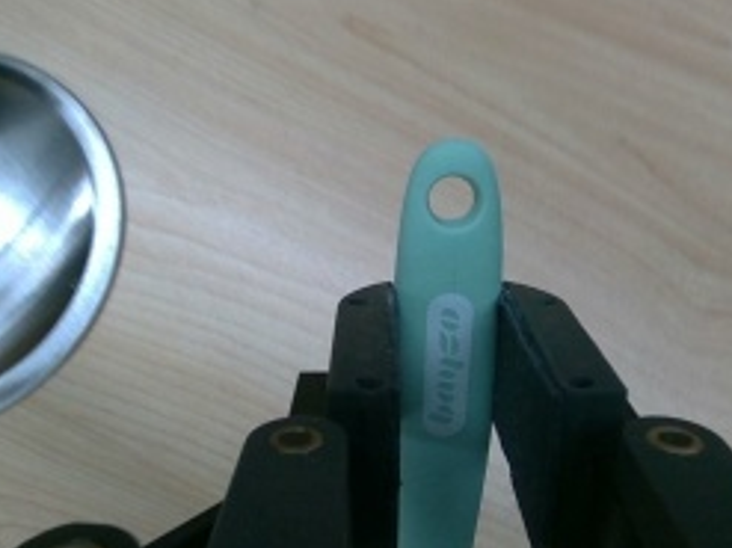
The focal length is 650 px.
**Question:** Let me know the depth of the spot at (22, 436). No need to be exact.
**Answer:** About 9 inches from the camera.

**Question:** I'd like to know the distance between the spot at (597, 271) and the spot at (653, 229). No need to be exact.
**Answer:** Just about 1 inch.

**Question:** How far is the spot at (149, 10) from where the picture was taken? No need to be exact.
**Answer:** It's 10 inches away.

**Question:** What depth does the camera see the spot at (597, 271) at? No need to be exact.
**Answer:** I'd estimate 9 inches.

